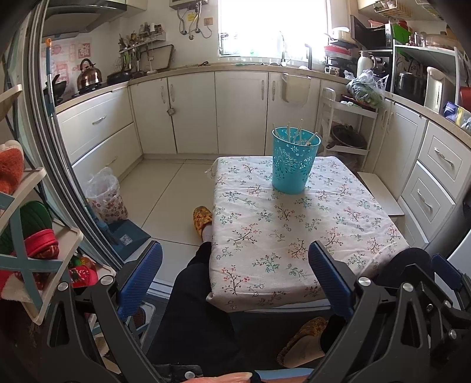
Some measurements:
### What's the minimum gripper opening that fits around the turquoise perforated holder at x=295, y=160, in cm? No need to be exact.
11

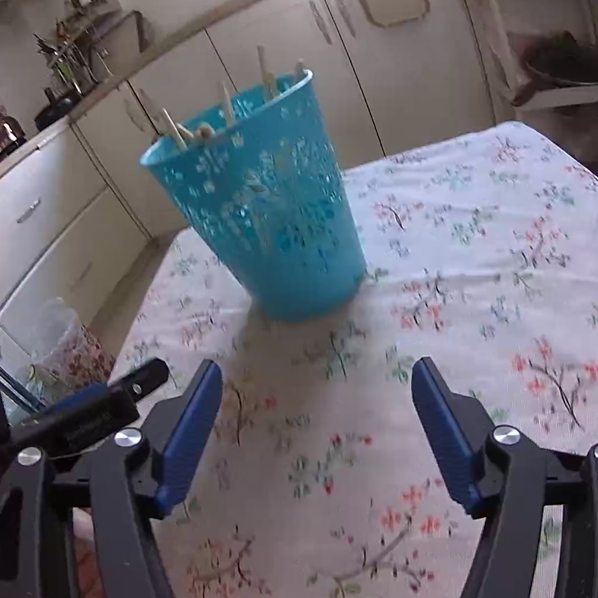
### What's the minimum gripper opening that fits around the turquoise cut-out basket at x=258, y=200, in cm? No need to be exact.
10

